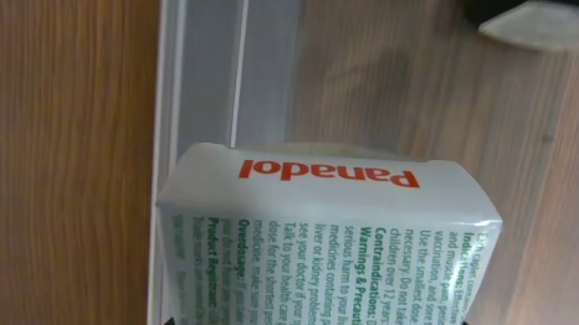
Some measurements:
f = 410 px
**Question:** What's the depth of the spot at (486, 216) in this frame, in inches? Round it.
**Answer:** 2 in.

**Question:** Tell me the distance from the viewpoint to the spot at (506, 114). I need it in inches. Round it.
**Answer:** 6 in.

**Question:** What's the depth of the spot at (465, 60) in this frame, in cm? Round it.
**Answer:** 16 cm.

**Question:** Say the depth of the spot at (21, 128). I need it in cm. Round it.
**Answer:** 21 cm.

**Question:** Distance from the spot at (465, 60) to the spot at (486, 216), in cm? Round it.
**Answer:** 12 cm.

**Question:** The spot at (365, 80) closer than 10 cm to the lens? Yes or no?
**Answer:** No.

